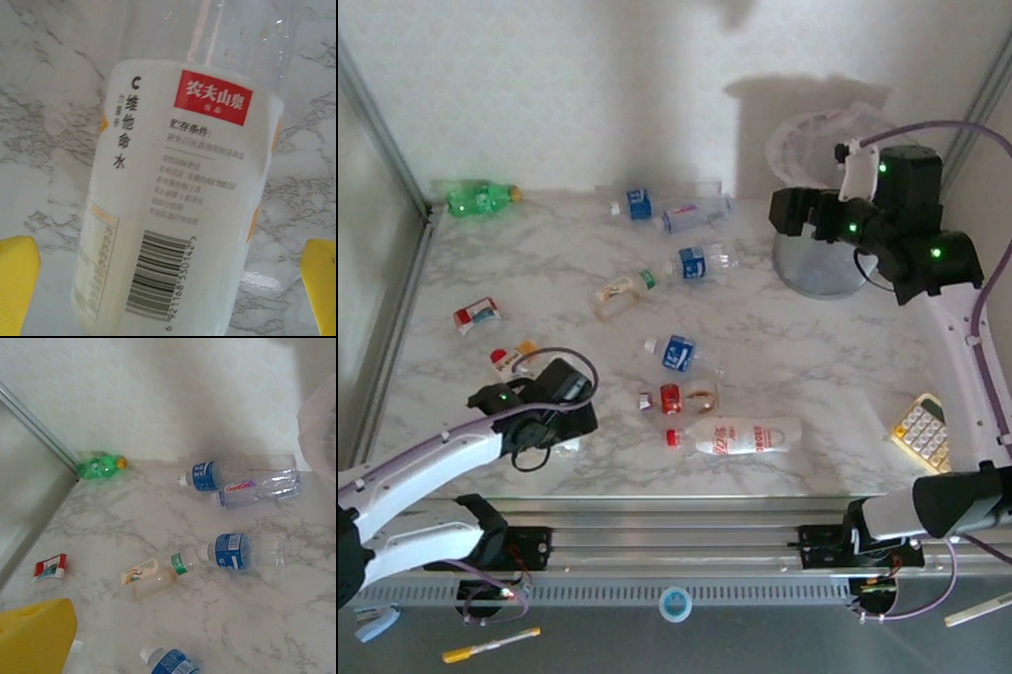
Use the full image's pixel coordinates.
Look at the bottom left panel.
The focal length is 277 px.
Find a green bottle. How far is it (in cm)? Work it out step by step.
Location: (101, 467)
Edges: (99, 455), (105, 477)
Span in pixels = √((105 - 99)² + (477 - 455)²) = 23 px
Real span ≈ 6.2 cm
Depth = focal length × real span / span in pixels = 277 × 6.2 / 23 = 74.7 cm
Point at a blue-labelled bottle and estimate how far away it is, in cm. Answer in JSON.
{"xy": [245, 550], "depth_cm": 47.6}
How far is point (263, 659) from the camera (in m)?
0.415
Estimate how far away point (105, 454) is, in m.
0.804
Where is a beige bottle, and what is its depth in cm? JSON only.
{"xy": [150, 576], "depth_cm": 50.1}
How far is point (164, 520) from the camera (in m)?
0.642
